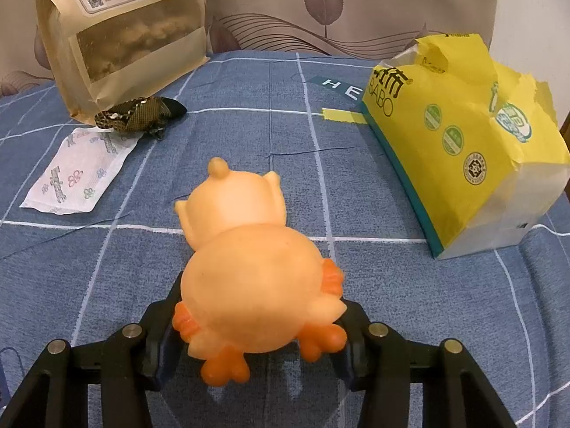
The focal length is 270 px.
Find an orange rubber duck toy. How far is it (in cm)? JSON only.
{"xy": [259, 288], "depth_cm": 7.5}
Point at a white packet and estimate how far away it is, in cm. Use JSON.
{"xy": [86, 161], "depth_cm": 16.9}
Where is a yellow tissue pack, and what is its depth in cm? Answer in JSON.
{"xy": [468, 133], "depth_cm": 9.7}
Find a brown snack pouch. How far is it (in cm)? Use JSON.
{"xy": [120, 3], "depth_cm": 16.5}
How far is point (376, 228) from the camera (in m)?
0.142
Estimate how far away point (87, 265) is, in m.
0.126
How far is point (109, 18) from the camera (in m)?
0.161
